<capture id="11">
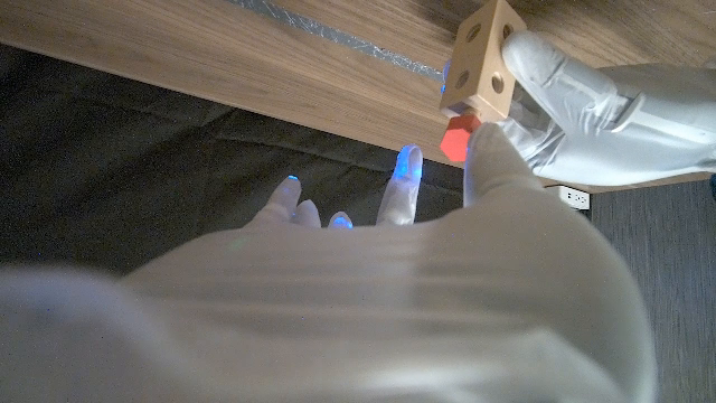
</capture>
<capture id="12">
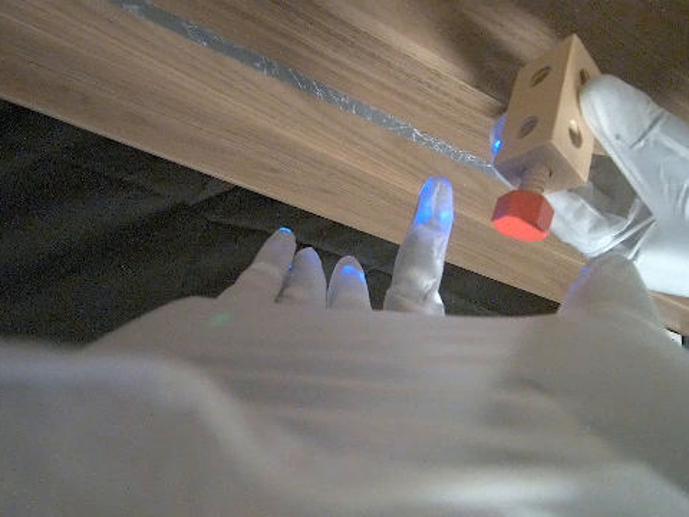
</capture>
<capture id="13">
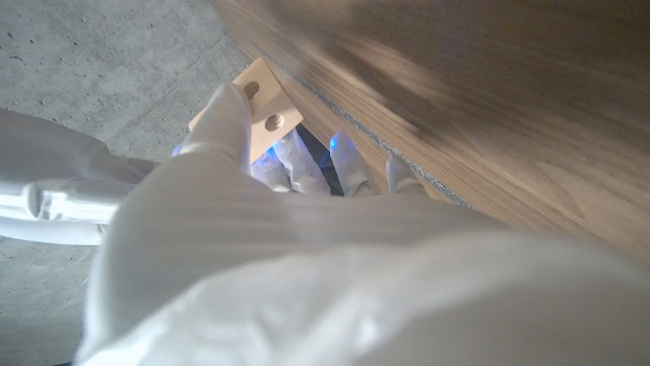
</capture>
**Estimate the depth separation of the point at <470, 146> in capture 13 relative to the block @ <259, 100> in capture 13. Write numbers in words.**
Three centimetres

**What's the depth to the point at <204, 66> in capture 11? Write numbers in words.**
Thirty-seven centimetres

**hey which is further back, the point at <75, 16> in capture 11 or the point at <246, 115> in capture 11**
The point at <246, 115> in capture 11

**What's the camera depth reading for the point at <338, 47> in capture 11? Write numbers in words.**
Thirty-one centimetres

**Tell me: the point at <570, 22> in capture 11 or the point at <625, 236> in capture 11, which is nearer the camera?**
The point at <570, 22> in capture 11

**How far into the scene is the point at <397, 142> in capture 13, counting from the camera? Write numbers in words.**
Twenty-five centimetres

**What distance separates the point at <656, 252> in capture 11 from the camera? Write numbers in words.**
One hundred fifty-one centimetres

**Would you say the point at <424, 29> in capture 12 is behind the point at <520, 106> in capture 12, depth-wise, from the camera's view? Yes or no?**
Yes

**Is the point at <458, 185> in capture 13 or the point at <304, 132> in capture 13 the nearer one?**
The point at <458, 185> in capture 13

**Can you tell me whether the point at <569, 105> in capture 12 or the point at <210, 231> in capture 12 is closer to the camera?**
The point at <569, 105> in capture 12

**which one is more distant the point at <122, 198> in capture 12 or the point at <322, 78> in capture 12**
The point at <122, 198> in capture 12

